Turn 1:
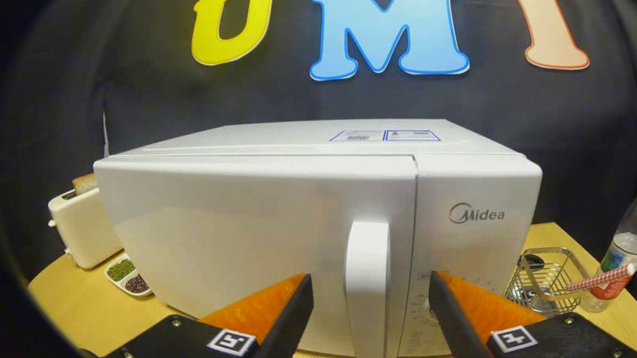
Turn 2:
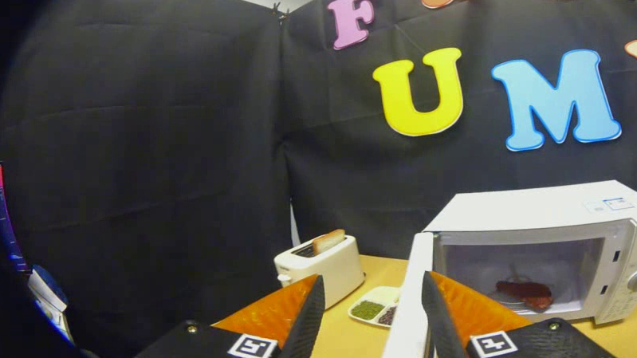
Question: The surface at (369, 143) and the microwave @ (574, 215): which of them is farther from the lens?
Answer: surface at (369, 143)

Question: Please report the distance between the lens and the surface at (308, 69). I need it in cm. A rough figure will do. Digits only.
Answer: 100

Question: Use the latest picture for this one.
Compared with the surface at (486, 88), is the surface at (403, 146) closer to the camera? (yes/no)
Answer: no

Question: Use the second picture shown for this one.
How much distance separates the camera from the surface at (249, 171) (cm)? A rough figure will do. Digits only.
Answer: 95

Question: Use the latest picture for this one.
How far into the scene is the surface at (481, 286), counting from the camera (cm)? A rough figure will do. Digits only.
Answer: 41

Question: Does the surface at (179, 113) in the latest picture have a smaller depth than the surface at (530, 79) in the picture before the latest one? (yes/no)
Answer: no

